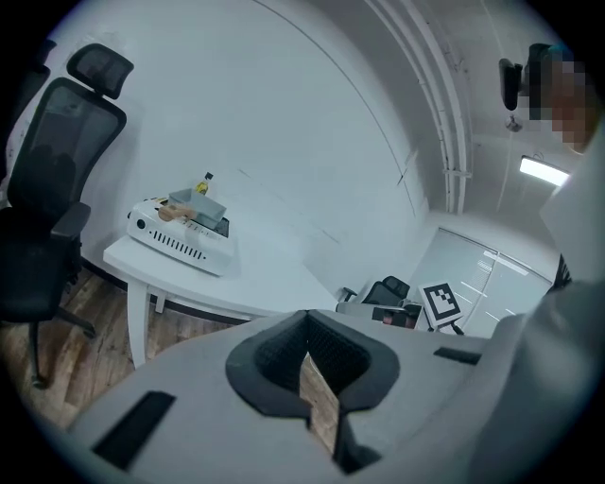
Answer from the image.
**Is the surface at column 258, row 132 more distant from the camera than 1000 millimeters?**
nope

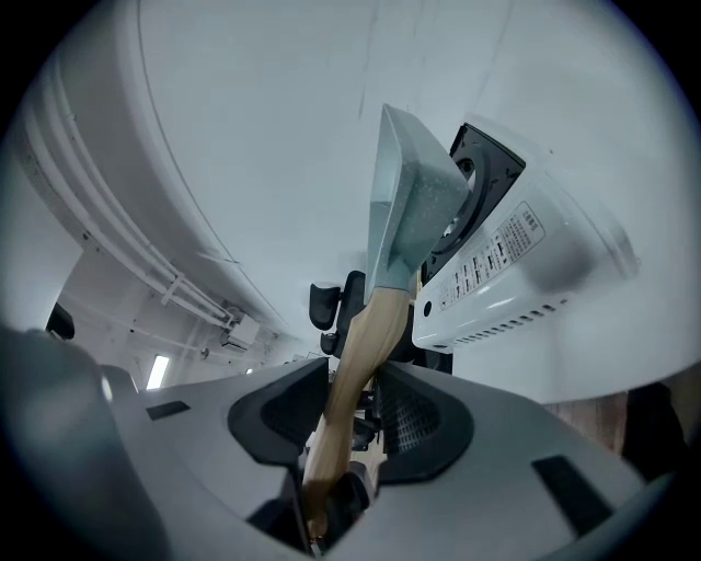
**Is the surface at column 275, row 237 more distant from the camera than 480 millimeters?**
yep

